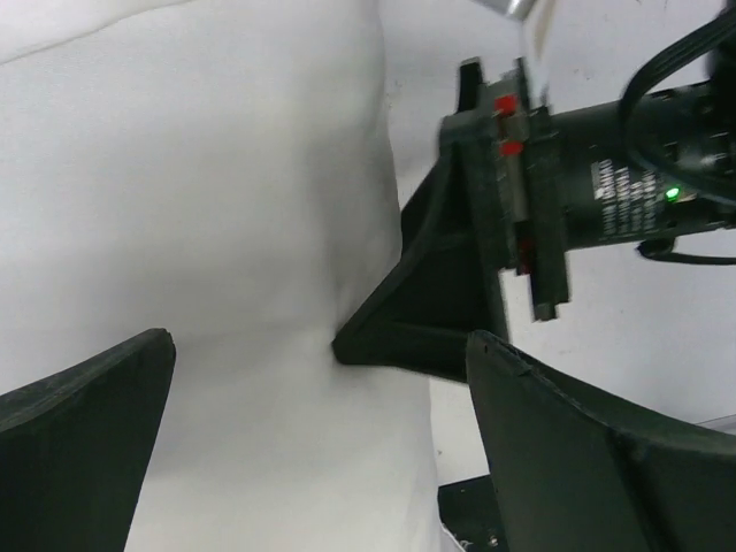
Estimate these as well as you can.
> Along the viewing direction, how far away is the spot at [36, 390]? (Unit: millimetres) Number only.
91
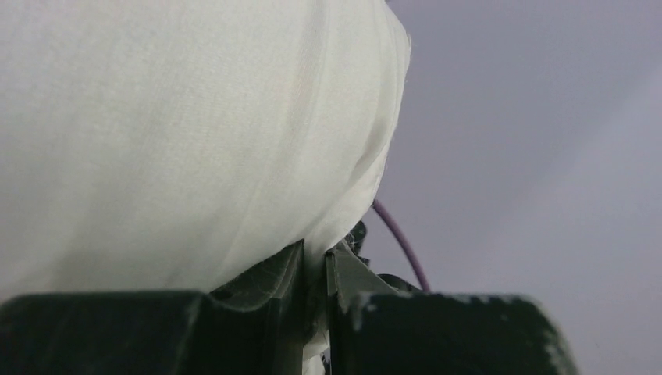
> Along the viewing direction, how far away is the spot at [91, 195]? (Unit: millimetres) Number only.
93
